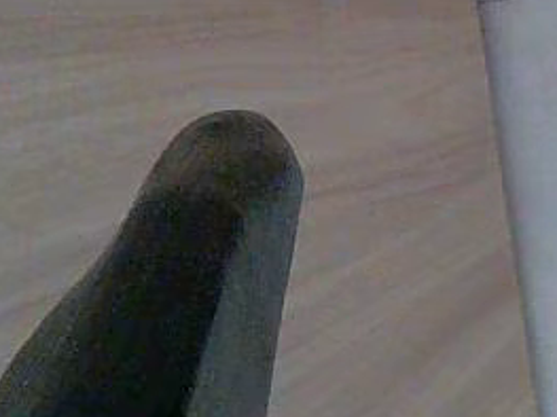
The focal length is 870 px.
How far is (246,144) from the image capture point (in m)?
0.095

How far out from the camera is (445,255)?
620 mm

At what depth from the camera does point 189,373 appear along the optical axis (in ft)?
0.210

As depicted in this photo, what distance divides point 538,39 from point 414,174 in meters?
0.198

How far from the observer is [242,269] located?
75 mm

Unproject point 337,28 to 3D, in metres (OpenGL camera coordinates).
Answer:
(0.035, 0.108, -0.510)

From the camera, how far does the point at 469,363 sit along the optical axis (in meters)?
0.646

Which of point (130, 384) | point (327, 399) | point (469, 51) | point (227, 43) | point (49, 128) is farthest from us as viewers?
point (469, 51)

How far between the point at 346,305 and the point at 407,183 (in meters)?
0.111

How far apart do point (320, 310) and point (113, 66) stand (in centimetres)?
18.5

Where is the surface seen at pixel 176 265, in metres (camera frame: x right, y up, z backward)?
(-0.008, -0.004, -0.072)

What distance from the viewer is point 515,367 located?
72.2 cm

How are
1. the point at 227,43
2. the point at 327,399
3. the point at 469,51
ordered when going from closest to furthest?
the point at 227,43 → the point at 327,399 → the point at 469,51

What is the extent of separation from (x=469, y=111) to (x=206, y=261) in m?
0.626

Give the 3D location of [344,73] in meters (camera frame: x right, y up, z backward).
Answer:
(0.040, 0.082, -0.515)

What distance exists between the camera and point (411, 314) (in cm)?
57.2

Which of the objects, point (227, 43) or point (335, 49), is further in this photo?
point (335, 49)

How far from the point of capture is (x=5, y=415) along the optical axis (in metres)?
0.068

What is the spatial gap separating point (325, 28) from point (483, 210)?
0.844ft

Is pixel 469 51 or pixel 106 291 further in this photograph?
pixel 469 51

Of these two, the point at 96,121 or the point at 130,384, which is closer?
the point at 130,384

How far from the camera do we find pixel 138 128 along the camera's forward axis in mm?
386
